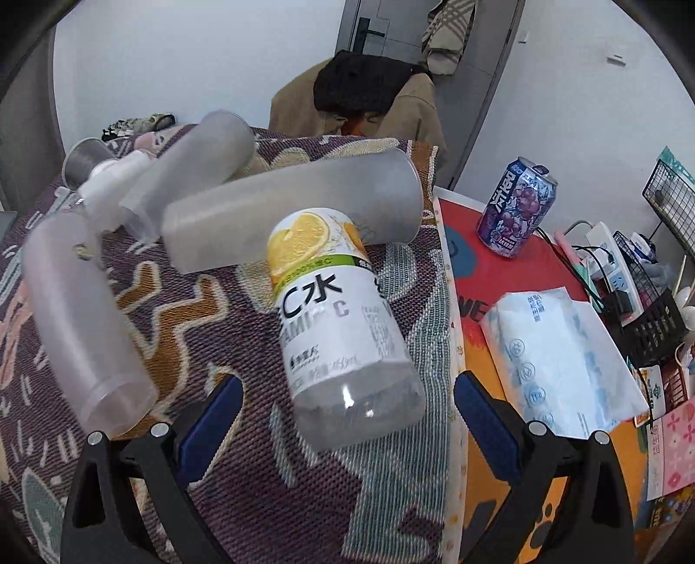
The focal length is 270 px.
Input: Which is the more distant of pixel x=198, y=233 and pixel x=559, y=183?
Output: That's pixel x=559, y=183.
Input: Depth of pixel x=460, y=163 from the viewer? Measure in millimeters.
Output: Roughly 1417 mm from the viewpoint.
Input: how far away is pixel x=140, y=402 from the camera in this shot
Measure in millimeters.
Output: Looks like 103 mm.
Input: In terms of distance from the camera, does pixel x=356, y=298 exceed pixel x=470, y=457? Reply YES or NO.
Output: NO
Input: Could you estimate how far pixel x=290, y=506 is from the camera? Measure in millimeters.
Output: Pixel x=290, y=506 sits about 108 mm away.
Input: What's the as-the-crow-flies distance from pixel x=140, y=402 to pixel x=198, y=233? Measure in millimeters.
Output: Straight line: 120 mm.
